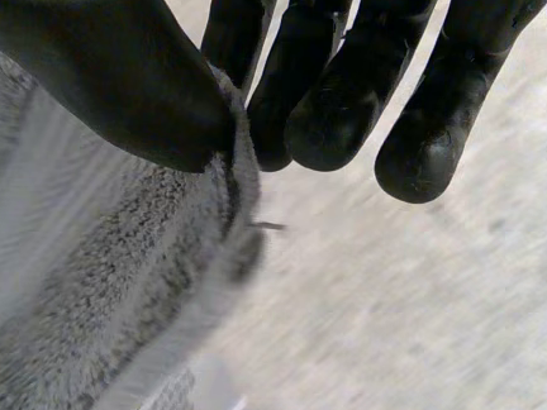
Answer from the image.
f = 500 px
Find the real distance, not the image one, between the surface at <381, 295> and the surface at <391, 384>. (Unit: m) 0.089 m
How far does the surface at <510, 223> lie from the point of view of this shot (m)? 0.524 m
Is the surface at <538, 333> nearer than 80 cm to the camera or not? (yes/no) yes
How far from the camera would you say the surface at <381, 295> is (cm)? 52.0 cm
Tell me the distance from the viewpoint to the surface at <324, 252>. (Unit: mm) 532 mm
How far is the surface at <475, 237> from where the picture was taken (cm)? 52.4 cm
